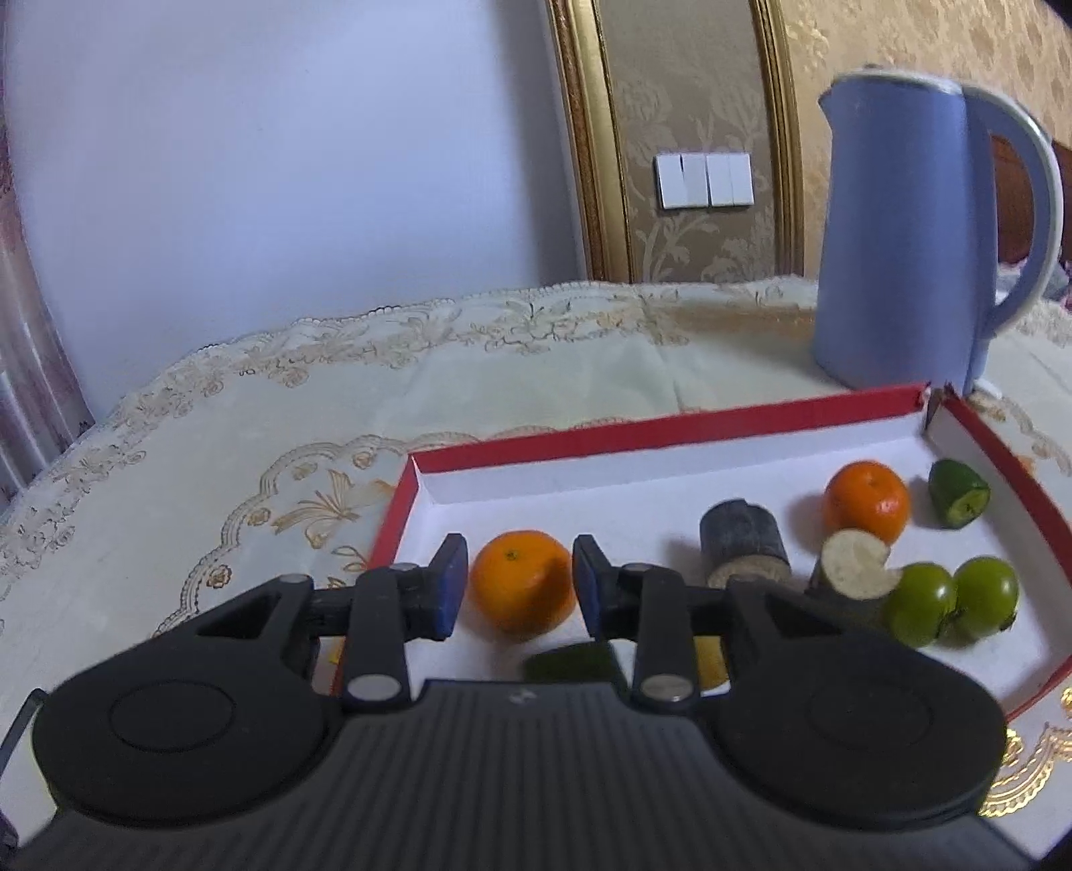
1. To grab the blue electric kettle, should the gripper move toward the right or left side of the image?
Right
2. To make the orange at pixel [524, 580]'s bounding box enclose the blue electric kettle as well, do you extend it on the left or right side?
Right
